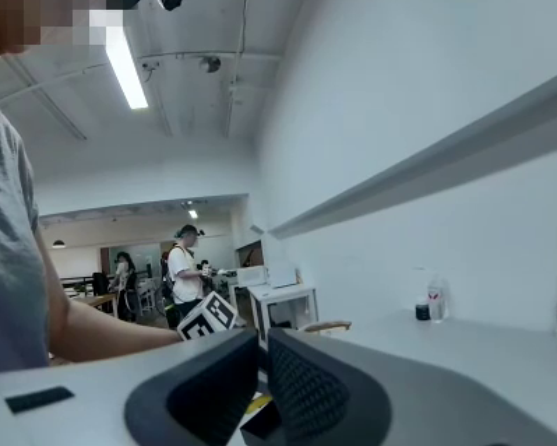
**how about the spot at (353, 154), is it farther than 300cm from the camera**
no

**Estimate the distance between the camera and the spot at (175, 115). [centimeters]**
roughly 256cm

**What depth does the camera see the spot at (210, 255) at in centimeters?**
roughly 459cm

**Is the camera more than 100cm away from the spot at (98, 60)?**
yes

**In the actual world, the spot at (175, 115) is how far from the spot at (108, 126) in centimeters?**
roughly 122cm

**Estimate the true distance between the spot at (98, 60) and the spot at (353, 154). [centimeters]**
roughly 278cm

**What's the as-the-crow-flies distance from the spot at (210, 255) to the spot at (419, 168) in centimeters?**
roughly 442cm

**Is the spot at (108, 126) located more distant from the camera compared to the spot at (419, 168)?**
yes

